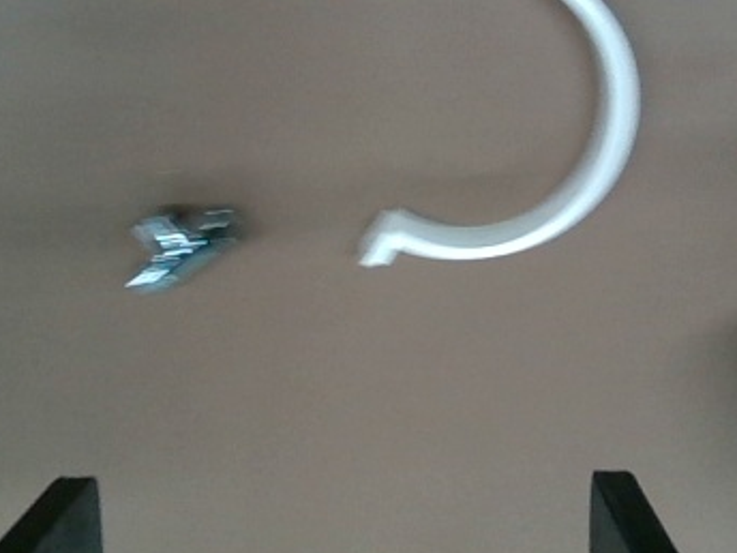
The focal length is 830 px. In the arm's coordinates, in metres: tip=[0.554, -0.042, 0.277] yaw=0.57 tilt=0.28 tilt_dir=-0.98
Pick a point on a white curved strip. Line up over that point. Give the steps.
White curved strip: at (399, 232)
Spot straight below the gripper: (377, 102)
Offset right in the picture ≈ 0.010 m
Offset up in the picture ≈ -0.067 m
Picture right, in the arm's axes = (cos(yaw), sin(yaw)) = (cos(0.57), sin(0.57)) = (0.842, 0.540)
Picture up, in the arm's axes = (-sin(yaw), cos(yaw)) = (-0.540, 0.842)
Move = offset right × picture right + offset up × picture up = 0.010 × (0.842, 0.540) + (-0.067) × (-0.540, 0.842) = (0.045, -0.051) m
New position = tip + move = (0.554, -0.042) + (0.045, -0.051) = (0.599, -0.093) m
Length of the move = √(0.045² + (-0.051)²) = 0.068 m
Lined up before the move (within 0.02 m)? 0.068 ≥ 0.02, so no
